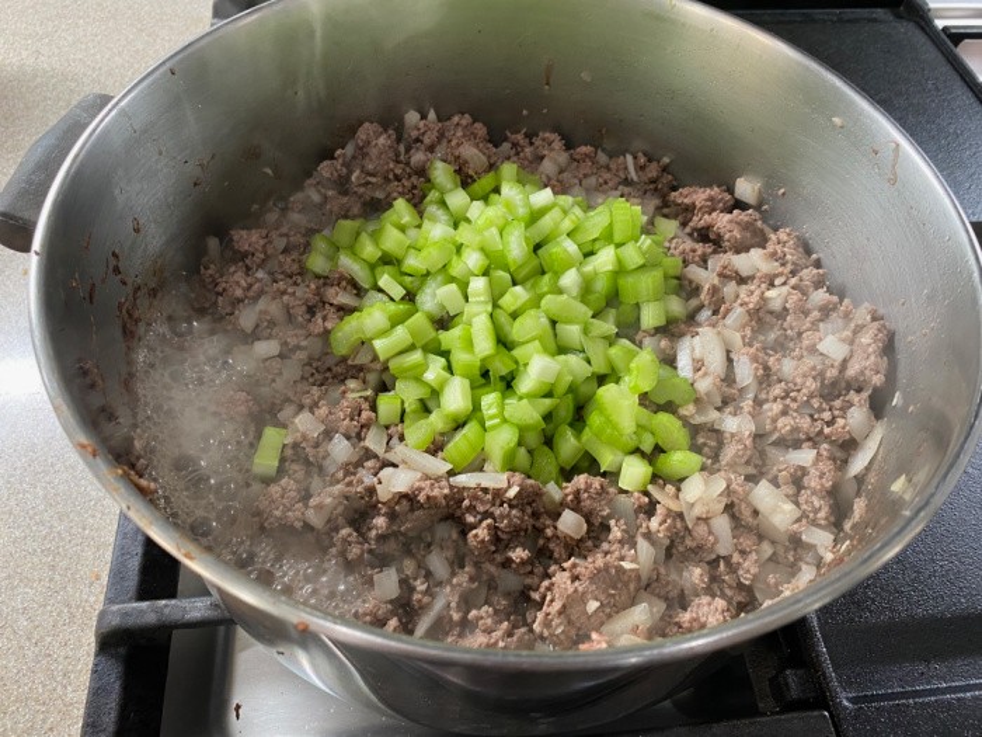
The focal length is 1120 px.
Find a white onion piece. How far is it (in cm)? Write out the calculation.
Position in the image: (418, 461)
Opposite edges: (389, 451), (449, 469)
Size in the image = sqrt((449 - 389)^2 + (469 - 451)^2) = 63 px
Real size ≈ 2.0 cm
Distance = focal length * real size / size in the image = 1120 * 2.0 / 63 = 35.6 cm
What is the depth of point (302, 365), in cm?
38.7
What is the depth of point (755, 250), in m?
0.403
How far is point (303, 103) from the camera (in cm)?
40.4
